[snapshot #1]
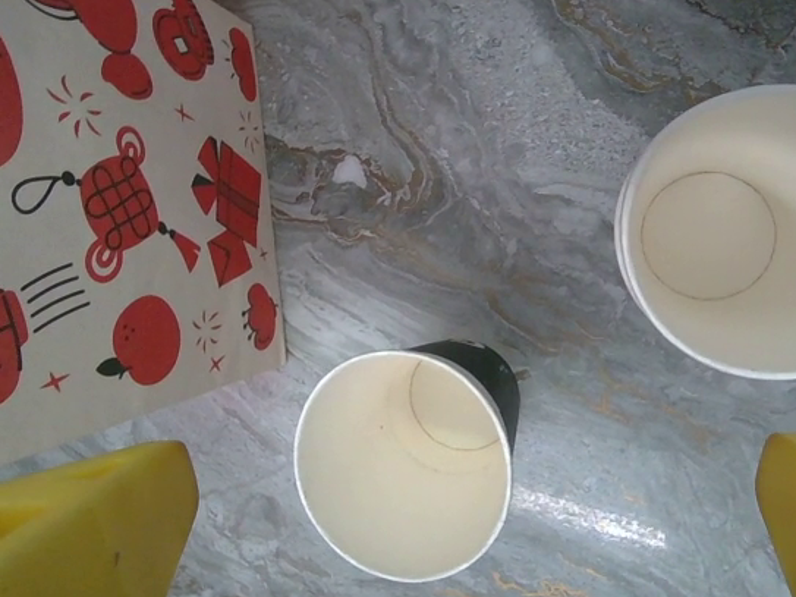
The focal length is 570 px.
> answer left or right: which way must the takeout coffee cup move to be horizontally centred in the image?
left
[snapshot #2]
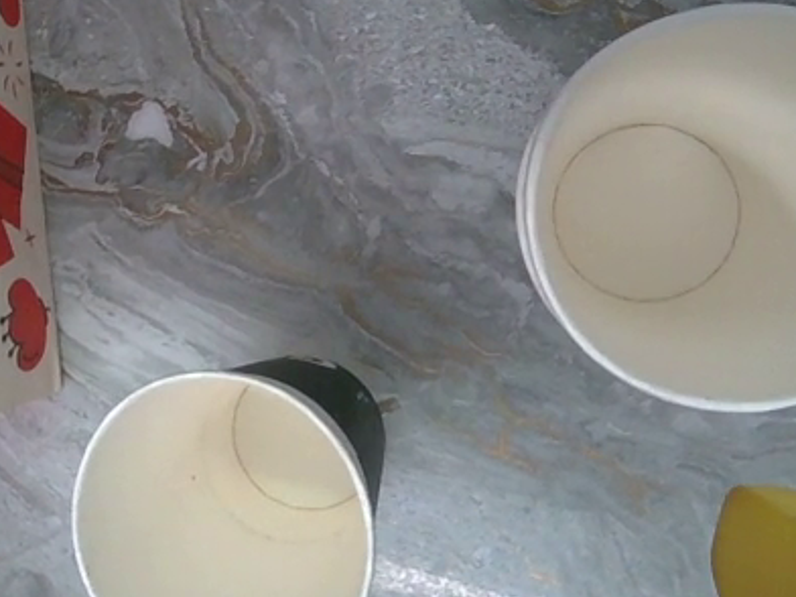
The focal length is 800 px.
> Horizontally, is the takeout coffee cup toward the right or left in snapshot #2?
right
